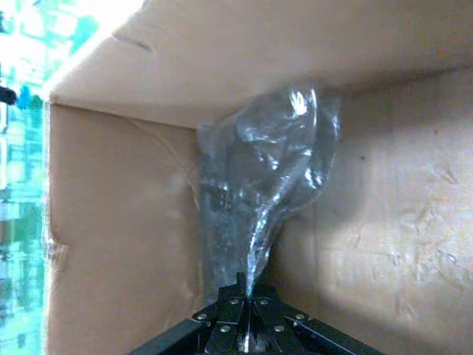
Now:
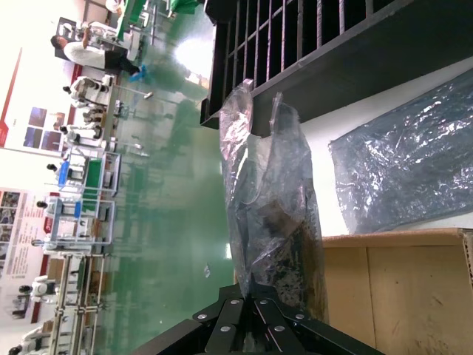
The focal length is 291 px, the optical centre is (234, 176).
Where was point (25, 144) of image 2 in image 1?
out of view
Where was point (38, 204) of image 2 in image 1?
out of view
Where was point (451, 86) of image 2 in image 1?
out of view
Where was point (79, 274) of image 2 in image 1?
out of view
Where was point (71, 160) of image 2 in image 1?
out of view
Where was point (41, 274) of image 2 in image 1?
out of view
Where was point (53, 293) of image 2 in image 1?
out of view
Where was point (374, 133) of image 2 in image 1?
out of view
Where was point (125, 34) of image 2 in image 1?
out of view
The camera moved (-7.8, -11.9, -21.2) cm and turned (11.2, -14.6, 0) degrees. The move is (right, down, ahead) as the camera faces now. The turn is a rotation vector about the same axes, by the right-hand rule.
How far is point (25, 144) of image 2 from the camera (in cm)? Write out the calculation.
Same point in image 1: out of view, so can't triangulate
Estimated depth ≈ 609.5 cm
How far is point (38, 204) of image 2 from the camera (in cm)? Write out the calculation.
Same point in image 1: out of view, so can't triangulate
Estimated depth ≈ 575.6 cm
